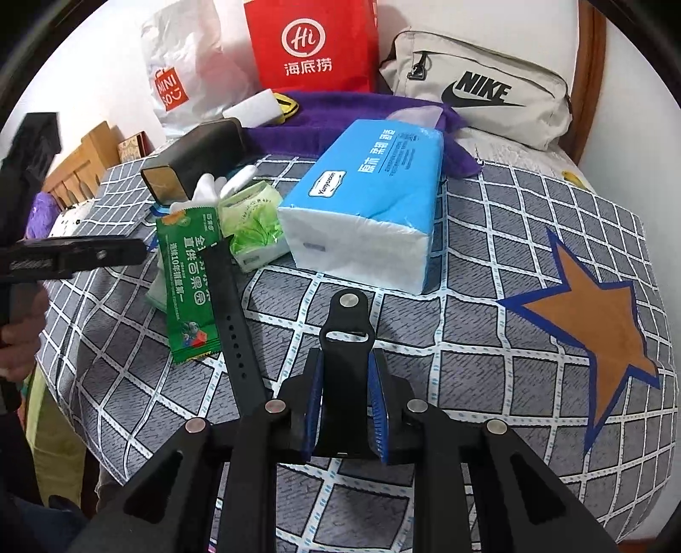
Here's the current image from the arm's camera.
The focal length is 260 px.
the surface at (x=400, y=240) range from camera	132 millimeters
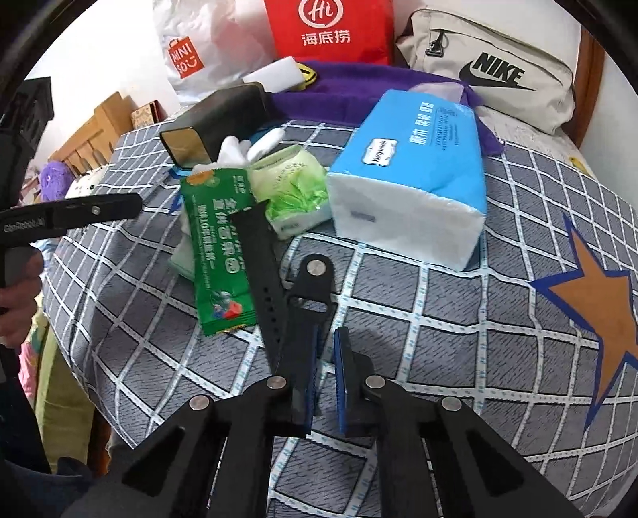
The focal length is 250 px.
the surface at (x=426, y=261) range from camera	145 millimeters
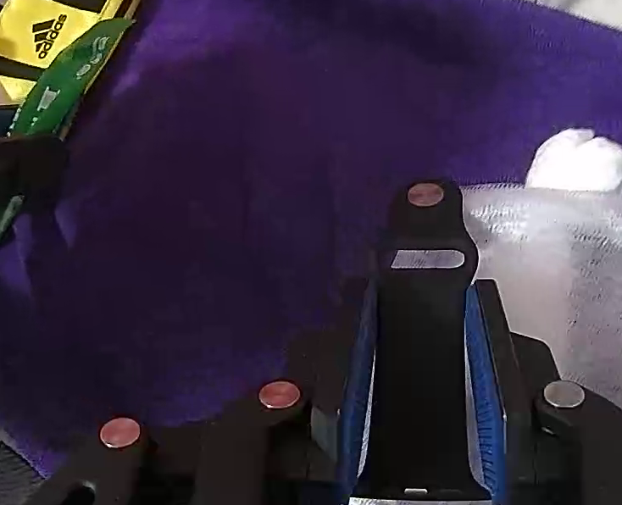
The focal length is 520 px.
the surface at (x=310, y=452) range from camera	78 millimeters
